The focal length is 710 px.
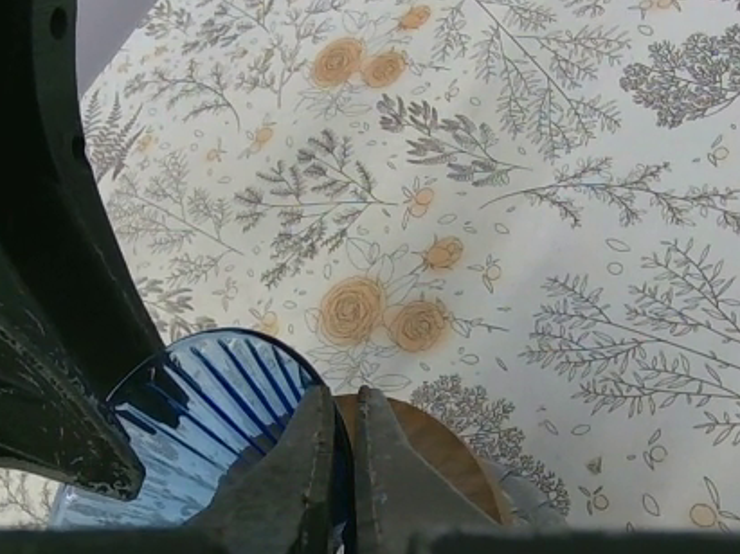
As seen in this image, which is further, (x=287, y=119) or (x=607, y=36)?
(x=287, y=119)

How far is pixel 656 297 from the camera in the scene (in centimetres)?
29.4

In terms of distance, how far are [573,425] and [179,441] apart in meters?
0.171

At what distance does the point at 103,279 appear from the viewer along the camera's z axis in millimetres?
187

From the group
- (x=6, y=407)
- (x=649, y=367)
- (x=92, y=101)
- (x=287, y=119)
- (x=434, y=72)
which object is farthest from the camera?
(x=92, y=101)

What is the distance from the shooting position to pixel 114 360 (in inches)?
7.68

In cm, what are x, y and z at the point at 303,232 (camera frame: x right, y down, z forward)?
(-3.8, -2.5, 40.6)

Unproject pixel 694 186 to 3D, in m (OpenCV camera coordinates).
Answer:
(0.140, -0.039, 0.309)

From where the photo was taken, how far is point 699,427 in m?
0.264

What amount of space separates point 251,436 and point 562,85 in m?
0.267

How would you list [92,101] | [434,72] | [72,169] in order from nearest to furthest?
[72,169]
[434,72]
[92,101]

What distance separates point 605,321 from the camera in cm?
30.0

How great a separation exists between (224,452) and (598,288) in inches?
7.55

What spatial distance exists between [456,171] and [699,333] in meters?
0.148

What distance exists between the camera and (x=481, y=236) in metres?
0.348

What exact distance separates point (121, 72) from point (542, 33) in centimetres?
36.2

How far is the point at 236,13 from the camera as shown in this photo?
1.781 feet

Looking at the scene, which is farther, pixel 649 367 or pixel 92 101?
pixel 92 101

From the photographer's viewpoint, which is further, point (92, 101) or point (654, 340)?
point (92, 101)

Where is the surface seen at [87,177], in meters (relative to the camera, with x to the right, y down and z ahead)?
(-0.075, -0.027, 0.187)

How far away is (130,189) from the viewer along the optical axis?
507mm

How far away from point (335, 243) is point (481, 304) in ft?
0.321

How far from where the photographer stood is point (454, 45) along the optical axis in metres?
0.416
